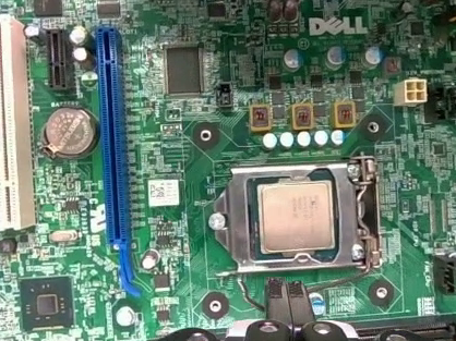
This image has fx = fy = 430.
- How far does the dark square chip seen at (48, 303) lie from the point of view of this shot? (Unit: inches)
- 7.3 inches
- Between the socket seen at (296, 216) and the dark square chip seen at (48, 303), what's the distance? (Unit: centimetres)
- 11.3 centimetres
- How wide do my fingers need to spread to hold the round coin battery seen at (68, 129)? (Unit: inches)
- 0.9 inches
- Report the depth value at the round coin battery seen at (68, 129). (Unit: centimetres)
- 18.1 centimetres
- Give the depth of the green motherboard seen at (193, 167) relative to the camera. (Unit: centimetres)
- 19.0 centimetres
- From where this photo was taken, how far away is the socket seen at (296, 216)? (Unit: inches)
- 7.3 inches
